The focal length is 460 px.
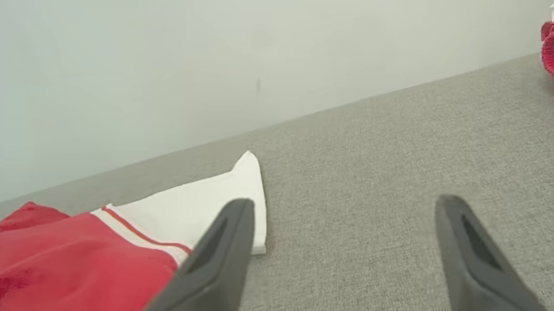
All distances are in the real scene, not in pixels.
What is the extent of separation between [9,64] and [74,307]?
56.1cm

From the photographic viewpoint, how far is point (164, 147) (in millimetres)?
700

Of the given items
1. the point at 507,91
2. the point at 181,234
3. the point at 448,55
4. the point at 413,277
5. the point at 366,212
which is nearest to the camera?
the point at 413,277

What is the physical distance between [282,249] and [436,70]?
432 mm

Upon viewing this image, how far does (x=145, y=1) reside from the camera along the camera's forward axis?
2.030 feet

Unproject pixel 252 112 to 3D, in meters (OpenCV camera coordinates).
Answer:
(-0.032, -0.060, 0.661)

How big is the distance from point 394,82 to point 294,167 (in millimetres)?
318

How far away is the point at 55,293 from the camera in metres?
0.22

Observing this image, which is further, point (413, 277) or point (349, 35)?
point (349, 35)

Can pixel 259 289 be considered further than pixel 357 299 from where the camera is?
Yes

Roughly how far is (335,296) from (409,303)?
38 mm

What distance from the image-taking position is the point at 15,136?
0.72 metres

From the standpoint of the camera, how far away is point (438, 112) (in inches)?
14.29

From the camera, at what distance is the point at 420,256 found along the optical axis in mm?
223

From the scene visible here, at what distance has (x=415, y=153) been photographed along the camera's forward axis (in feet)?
1.03

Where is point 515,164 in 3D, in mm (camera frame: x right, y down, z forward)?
(147, 4, 261)

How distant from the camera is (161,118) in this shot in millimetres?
683

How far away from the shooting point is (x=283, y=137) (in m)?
0.43

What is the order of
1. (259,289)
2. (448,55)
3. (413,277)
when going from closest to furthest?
(413,277), (259,289), (448,55)

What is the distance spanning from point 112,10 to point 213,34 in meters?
0.12

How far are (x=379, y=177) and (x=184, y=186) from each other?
16.0 centimetres

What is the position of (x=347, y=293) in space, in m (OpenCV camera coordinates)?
(0.035, 0.069, 0.219)

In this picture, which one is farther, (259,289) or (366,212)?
(366,212)
